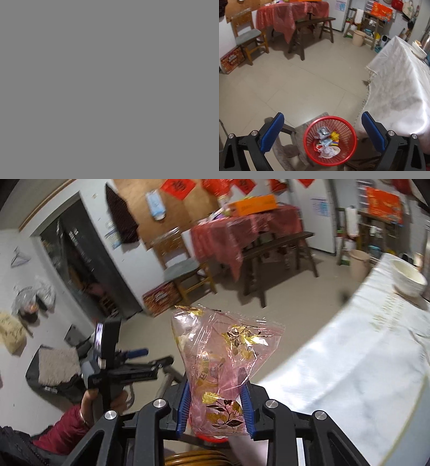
**Question:** From this vantage point, how far off is the grey mat at [285, 149] (centimeters)? Roughly is fine.
**Answer:** 26

**Question:** Camera-wise, the wooden chair at [248, 38] or the spot at [311, 28], which is closer?
**Answer:** wooden chair at [248, 38]

**Question:** What's the depth to the spot at [349, 9] (centimeters)? Roughly is fine.
**Answer:** 177

